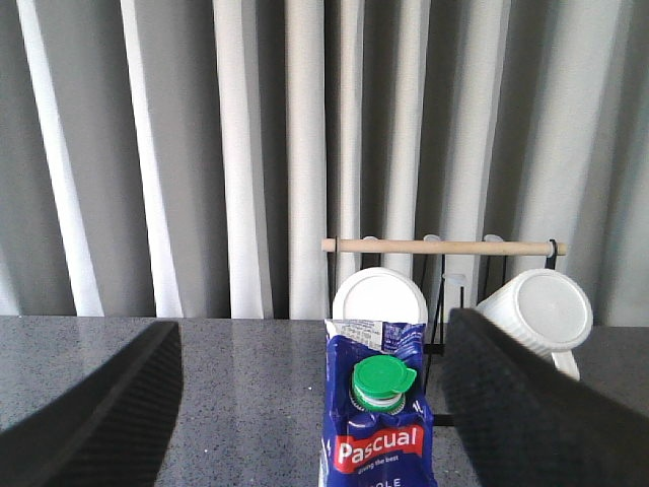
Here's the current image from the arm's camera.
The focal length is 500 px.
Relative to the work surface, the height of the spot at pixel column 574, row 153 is 248 millimeters.
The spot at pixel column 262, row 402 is 0 millimeters above the work surface.
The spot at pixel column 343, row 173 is 227 millimeters above the work surface.
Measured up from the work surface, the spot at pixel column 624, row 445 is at 321 millimeters.
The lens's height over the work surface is 369 millimeters.
